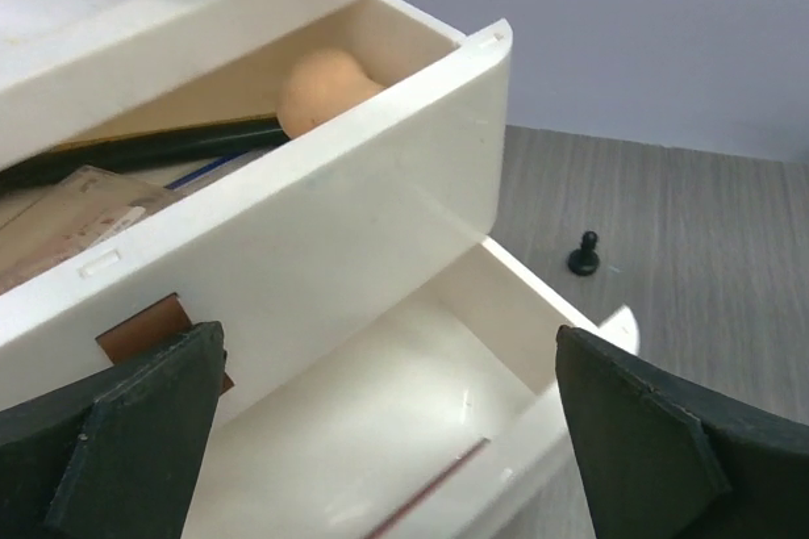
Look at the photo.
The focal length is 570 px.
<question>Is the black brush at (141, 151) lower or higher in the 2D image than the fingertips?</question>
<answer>The black brush at (141, 151) is higher in the 2D image.</answer>
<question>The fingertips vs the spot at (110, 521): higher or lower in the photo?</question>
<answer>The fingertips are higher in the photo.</answer>
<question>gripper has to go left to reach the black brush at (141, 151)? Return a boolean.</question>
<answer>true</answer>
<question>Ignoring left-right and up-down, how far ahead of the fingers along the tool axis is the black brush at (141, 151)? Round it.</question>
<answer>To be level with the black brush at (141, 151), the gripper must still advance 0.09 meters.</answer>
